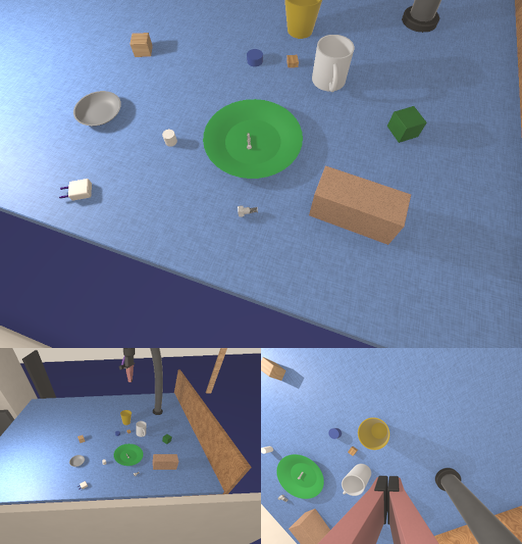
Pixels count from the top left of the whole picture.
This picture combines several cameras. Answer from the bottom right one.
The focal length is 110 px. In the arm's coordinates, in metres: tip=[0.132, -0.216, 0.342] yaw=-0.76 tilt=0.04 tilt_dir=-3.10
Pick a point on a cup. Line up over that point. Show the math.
Cup: at (373, 434)
Where the gripper would land: (396, 435)
Gap right in the image ≈ -0.083 m
Gap up in the image ≈ 0.004 m
Image right, in the arm's axes = (cos(yaw), sin(yaw)) = (cos(-0.76), sin(-0.76)) = (0.725, -0.689)
Image up, in the arm's axes = (-sin(yaw), cos(yaw)) = (0.689, 0.725)
Move = gap right × image right + gap up × image up = -0.083 × (0.725, -0.689) + 0.004 × (0.689, 0.725) = (-0.057, 0.060) m
Goal = tip + move = (0.132, -0.216) + (-0.057, 0.060) = (0.075, -0.156) m
Distance to move = √((-0.057)² + 0.060²) = 0.083 m
Lined up to begin with (within 0.02 m)? 0.083 ≥ 0.02, so no
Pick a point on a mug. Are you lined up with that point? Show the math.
Mug: at (355, 482)
Where the gripper would land: (396, 435)
Gap right in the image ≈ -0.156 m
Gap up in the image ≈ -0.186 m
Image right, in the arm's axes = (cos(yaw), sin(yaw)) = (cos(-0.76), sin(-0.76)) = (0.725, -0.689)
Image up, in the arm's axes = (-sin(yaw), cos(yaw)) = (0.689, 0.725)
Move = gap right × image right + gap up × image up = -0.156 × (0.725, -0.689) + (-0.186) × (0.689, 0.725) = (-0.241, -0.027) m
Goal = tip + move = (0.132, -0.216) + (-0.241, -0.027) = (-0.109, -0.243) m
Distance to move = √((-0.241)² + (-0.027)²) = 0.243 m
Lined up (within 0.02 m)? 0.243 ≥ 0.02, so no
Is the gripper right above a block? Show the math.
Block: at (352, 451)
Where the gripper would land: (396, 435)
Gap right in the image ≈ -0.161 m
Gap up in the image ≈ -0.061 m
Image right, in the arm's axes = (cos(yaw), sin(yaw)) = (cos(-0.76), sin(-0.76)) = (0.725, -0.689)
Image up, in the arm's axes = (-sin(yaw), cos(yaw)) = (0.689, 0.725)
Move = gap right × image right + gap up × image up = -0.161 × (0.725, -0.689) + (-0.061) × (0.689, 0.725) = (-0.159, 0.067) m
Goal = tip + move = (0.132, -0.216) + (-0.159, 0.067) = (-0.027, -0.149) m
Distance to move = √((-0.159)² + 0.067²) = 0.173 m
Lined up (within 0.02 m)? 0.173 ≥ 0.02, so no
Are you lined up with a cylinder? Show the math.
Cylinder: at (335, 433)
Where the gripper would land: (396, 435)
Gap right in the image ≈ -0.220 m
Gap up in the image ≈ 0.005 m
Image right, in the arm's axes = (cos(yaw), sin(yaw)) = (cos(-0.76), sin(-0.76)) = (0.725, -0.689)
Image up, in the arm's axes = (-sin(yaw), cos(yaw)) = (0.689, 0.725)
Move = gap right × image right + gap up × image up = -0.220 × (0.725, -0.689) + 0.005 × (0.689, 0.725) = (-0.156, 0.155) m
Goal = tip + move = (0.132, -0.216) + (-0.156, 0.155) = (-0.024, -0.061) m
Distance to move = √((-0.156)² + 0.155²) = 0.220 m
Lined up (within 0.02 m)? 0.220 ≥ 0.02, so no
